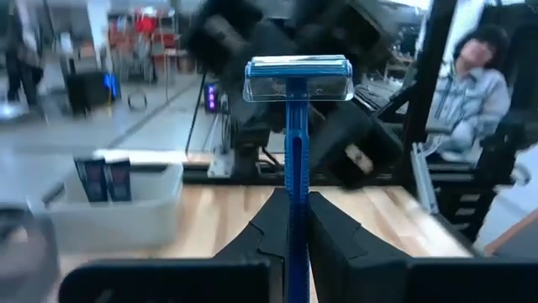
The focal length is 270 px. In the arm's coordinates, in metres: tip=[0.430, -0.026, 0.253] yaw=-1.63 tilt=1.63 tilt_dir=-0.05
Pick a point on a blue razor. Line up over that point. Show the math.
Blue razor: at (296, 126)
Where the gripper would land: (296, 201)
Gap right in the image ≈ -0.003 m
Gap up in the image ≈ -0.002 m
Image right, in the arm's axes = (cos(yaw), sin(yaw)) = (cos(-1.63), sin(-1.63)) = (-0.059, -0.998)
Image up, in the arm's axes = (-sin(yaw), cos(yaw)) = (0.998, -0.059)
Move = gap right × image right + gap up × image up = -0.003 × (-0.059, -0.998) + (-0.002) × (0.998, -0.059) = (-0.002, 0.003) m
Goal = tip + move = (0.430, -0.026) + (-0.002, 0.003) = (0.428, -0.023) m
Distance to move = √((-0.002)² + 0.003²) = 0.004 m
Lined up to begin with (within 0.02 m)? 0.004 < 0.02, so yes
